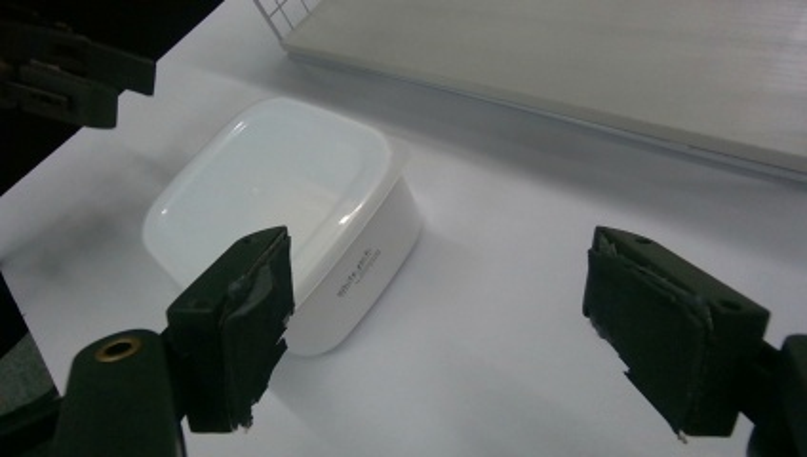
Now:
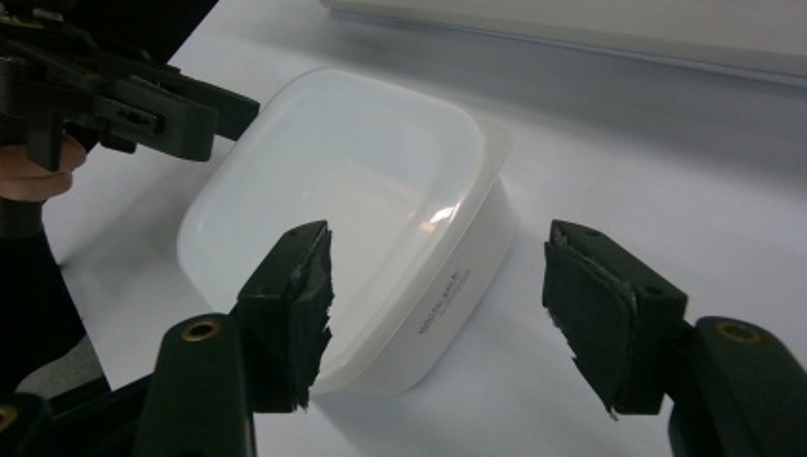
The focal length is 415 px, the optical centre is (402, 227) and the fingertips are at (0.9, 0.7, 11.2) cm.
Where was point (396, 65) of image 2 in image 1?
[338, 101]
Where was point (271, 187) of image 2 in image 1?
[225, 187]
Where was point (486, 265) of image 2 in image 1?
[396, 248]
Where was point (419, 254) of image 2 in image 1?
[333, 234]
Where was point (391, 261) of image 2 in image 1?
[313, 239]
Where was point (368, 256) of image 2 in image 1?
[296, 237]
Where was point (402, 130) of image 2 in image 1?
[330, 147]
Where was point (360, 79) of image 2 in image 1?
[304, 106]
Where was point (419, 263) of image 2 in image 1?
[334, 240]
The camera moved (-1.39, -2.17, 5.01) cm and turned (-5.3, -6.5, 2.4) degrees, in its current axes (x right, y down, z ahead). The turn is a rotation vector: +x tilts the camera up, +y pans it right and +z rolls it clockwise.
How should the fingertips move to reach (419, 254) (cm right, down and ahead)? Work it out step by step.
Same point in image 1: (333, 234)
Lens distortion: small
With the camera's turn undone = (333, 234) rotated by (5.3, 6.5, -2.4) degrees = (380, 198)
Disparity in y = 198 - 254 = -56 px
Pixels from centre = 198 - 227 = -29 px
Depth = (focal length * move down - pixels from centre * move ahead) / disparity = (415 * (-2.17) - (-29) * 5.01) / (-56) = (-900.55 - (-145.29)) / (-56) = -755.26 / (-56) = 13.5 cm
Right of the camera = (x - centre x) * depth / focal length = (419 - 402) * 13.5 / 415 = 0.6 cm
Down from the camera = (y - centre y) * depth / focal length = (254 - 227) * 13.5 / 415 = 0.9 cm
From the fingertips = (right, down, depth) - fingertips = (0.6, 0.9, 13.5) - (0.9, 0.7, 11.2) = (-0.3, 0.2, 2.3) cm
Between the fingers? no
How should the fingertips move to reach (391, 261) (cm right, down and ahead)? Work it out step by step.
Same point in image 1: (313, 239)
Lens distortion: small
With the camera's turn undone = (313, 239) rotated by (5.3, 6.5, -2.4) degrees = (361, 203)
Disparity in y = 203 - 261 = -58 px
Pixels from centre = 203 - 227 = -24 px
Depth = (focal length * move down - pixels from centre * move ahead) / disparity = (415 * (-2.17) - (-24) * 5.01) / (-58) = (-900.55 - (-120.24)) / (-58) = -780.31 / (-58) = 13.5 cm
Right of the camera = (x - centre x) * depth / focal length = (391 - 402) * 13.5 / 415 = -0.4 cm
Down from the camera = (y - centre y) * depth / focal length = (261 - 227) * 13.5 / 415 = 1.1 cm
From the fingertips = (right, down, depth) - fingertips = (-0.4, 1.1, 13.5) - (0.9, 0.7, 11.2) = (-1.3, 0.4, 2.3) cm
Between the fingers? no
